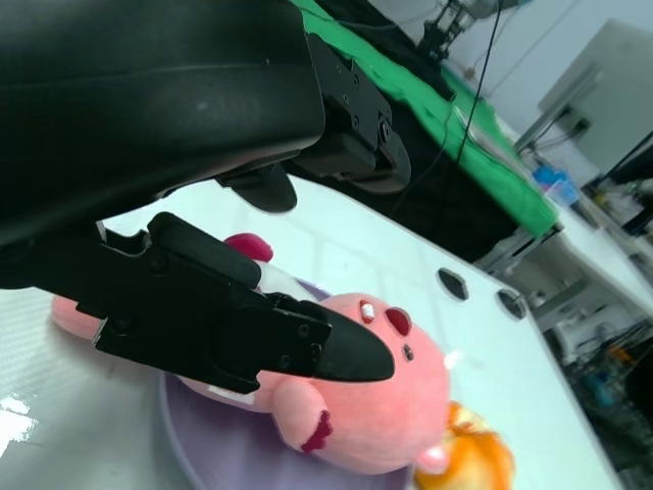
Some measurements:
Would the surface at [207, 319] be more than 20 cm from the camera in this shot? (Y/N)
N
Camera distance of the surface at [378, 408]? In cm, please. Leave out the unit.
21.3
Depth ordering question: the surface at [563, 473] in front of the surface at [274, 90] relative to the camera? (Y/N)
N
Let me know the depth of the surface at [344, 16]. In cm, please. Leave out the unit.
93.2
